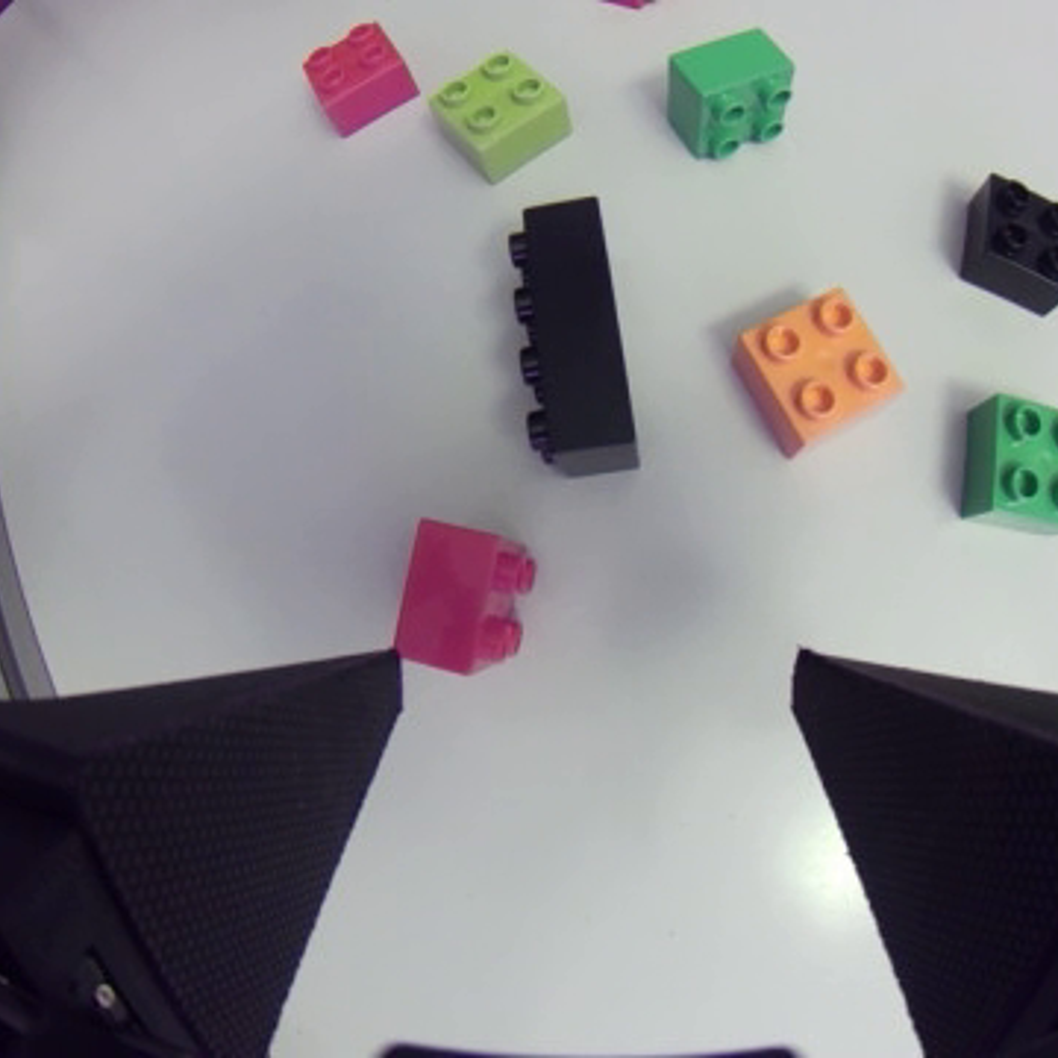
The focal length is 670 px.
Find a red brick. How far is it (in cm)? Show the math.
Location: (462, 592)
Edges: (449, 672), (480, 529)
Span in pixels = √((480 - 449)² + (672 - 529)²) = 146 px
Actual span ≈ 3.2 cm
Depth = focal length · actual span / span in pixels = 670 · 3.2 / 146 = 14.7 cm
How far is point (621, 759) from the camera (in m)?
0.163
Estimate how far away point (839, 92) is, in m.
0.187
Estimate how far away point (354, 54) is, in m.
0.181
